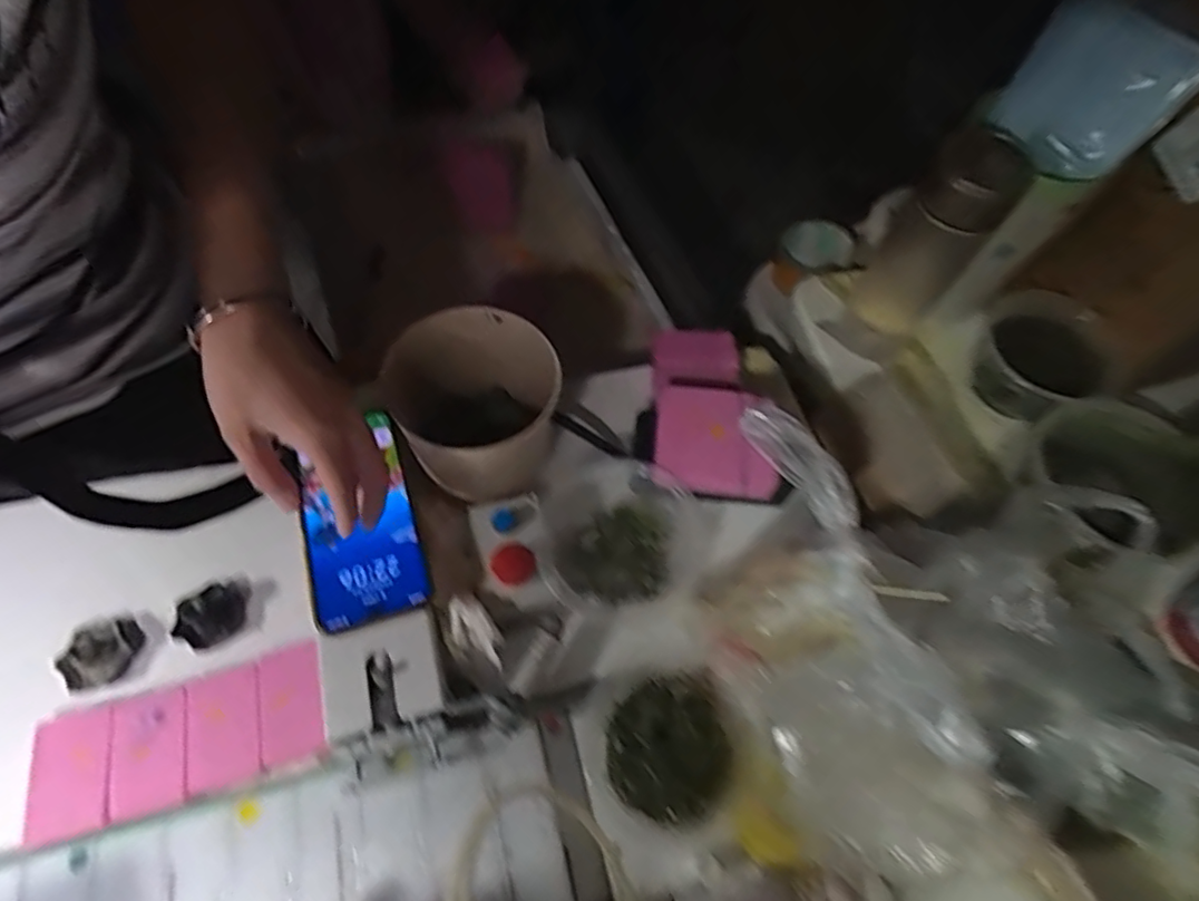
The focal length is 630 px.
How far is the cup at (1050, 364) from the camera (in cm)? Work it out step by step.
Edges: (972, 363), (1113, 363)
True size ≈ 12.5 cm
Apparent size = 1113 - 972 = 141 px
Distance from the camera = focal length × true size / apparent size = 630 × 12.5 / 141 = 55.9 cm
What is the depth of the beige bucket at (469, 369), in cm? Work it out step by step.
Edges: (469, 306), (469, 504)
True size ≈ 14.2 cm
Apparent size = 504 - 306 = 198 px
Distance from the camera = focal length × true size / apparent size = 630 × 14.2 / 198 = 45.2 cm
